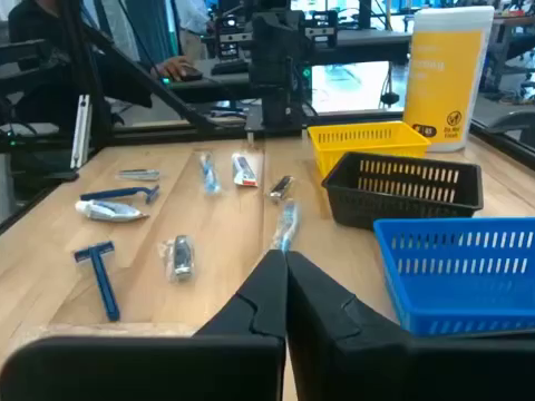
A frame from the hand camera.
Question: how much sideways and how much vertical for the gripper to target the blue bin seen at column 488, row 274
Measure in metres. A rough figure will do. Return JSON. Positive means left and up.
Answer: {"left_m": -0.20, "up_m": -0.11}

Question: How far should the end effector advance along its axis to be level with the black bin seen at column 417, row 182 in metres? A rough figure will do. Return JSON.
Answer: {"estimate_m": 0.35}

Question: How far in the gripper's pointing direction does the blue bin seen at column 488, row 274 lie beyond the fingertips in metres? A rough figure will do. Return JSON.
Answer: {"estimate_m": 0.18}

